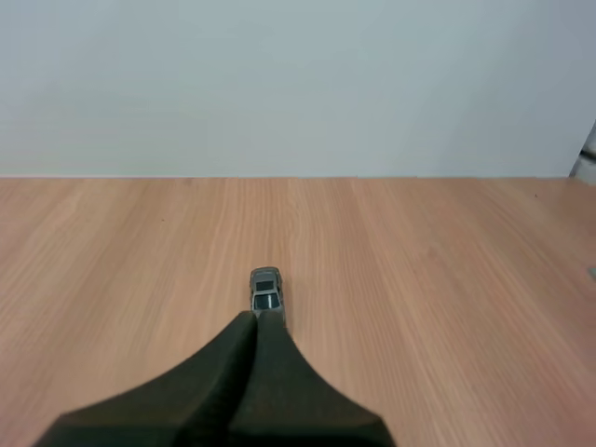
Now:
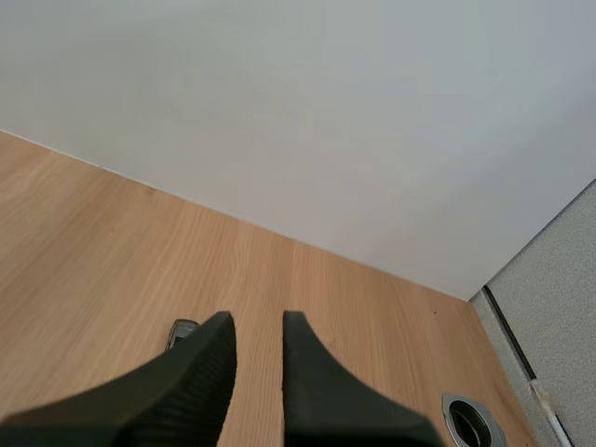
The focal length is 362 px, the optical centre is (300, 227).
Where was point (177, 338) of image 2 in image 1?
[258, 284]
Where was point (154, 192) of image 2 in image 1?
[192, 180]
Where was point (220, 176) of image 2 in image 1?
[248, 137]
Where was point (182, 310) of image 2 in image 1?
[256, 263]
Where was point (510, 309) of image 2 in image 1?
out of view
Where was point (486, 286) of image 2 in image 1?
[584, 151]
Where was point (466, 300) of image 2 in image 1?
[565, 175]
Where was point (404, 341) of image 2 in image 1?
[513, 229]
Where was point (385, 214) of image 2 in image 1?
[434, 108]
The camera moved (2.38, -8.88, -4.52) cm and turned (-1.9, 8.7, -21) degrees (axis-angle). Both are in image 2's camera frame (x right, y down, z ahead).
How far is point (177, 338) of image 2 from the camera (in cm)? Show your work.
Match in image 1: (258, 284)
Lens distortion: small
Without the rotation = (258, 284) rotated by (1.9, -8.7, 21) degrees = (186, 244)
Disparity in y = 244 - 338 = -94 px
Pixels from centre = 244 - 227 = 17 px
Depth = (focal length × move down - pixels from centre × move ahead) / disparity = (362 × (-8.88) - 17 × (-4.52)) / (-94) = (-3214.56 - (-76.84)) / (-94) = -3137.72 / (-94) = 33.4 cm
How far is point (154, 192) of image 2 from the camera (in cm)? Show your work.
Match in image 1: (192, 180)
Lens distortion: small
Without the rotation = (192, 180) rotated by (1.9, -8.7, 21) degrees = (158, 117)
Disparity in y = 117 - 192 = -75 px
Pixels from centre = 117 - 227 = -110 px
Depth = (focal length × move down - pixels from centre × move ahead) / disparity = (362 × (-8.88) - (-110) × (-4.52)) / (-75) = (-3214.56 - 497.2) / (-75) = -3711.76 / (-75) = 49.5 cm
